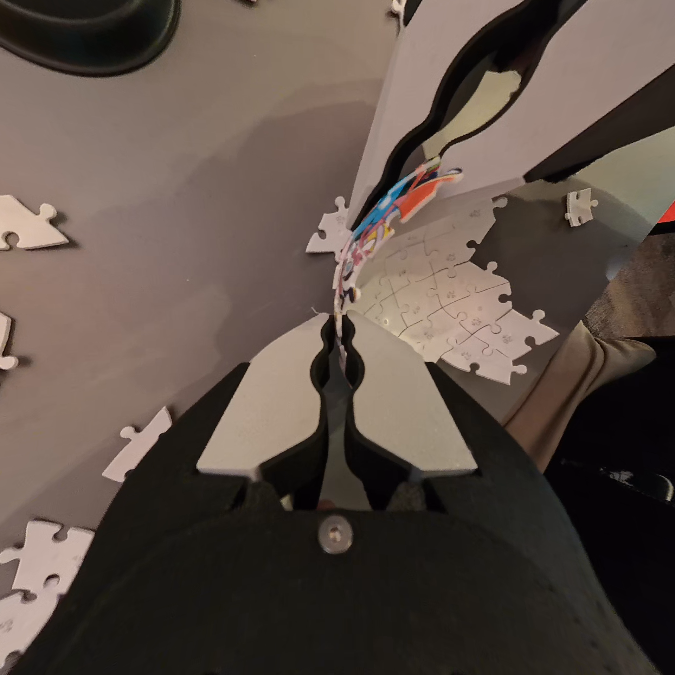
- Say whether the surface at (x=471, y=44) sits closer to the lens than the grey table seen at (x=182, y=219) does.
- Yes.
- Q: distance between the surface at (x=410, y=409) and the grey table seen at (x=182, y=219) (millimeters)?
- 140 mm.
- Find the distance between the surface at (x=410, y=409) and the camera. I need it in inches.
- 3.0 in.
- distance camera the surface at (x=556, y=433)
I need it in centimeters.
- 27.1 cm.
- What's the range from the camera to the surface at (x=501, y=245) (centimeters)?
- 21.3 cm.
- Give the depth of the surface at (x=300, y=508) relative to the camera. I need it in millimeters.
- 173 mm.
